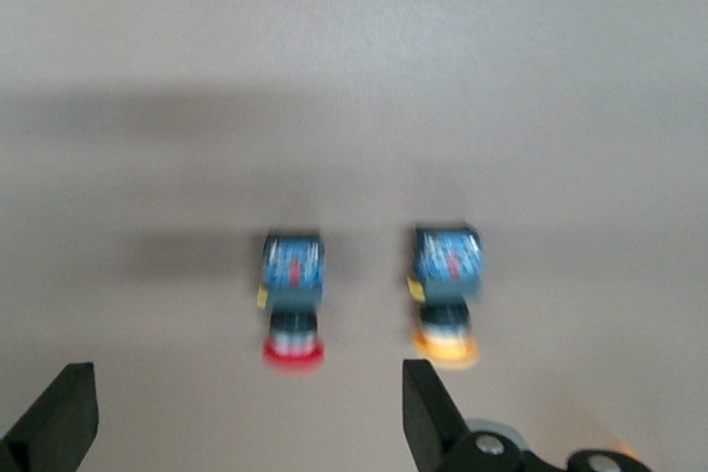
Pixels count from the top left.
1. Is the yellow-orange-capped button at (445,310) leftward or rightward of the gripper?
right
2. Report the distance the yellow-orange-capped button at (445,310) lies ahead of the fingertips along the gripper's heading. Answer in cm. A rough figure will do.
about 14cm
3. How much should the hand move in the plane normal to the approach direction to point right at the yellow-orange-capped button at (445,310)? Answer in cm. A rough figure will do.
right 11cm / down 3cm
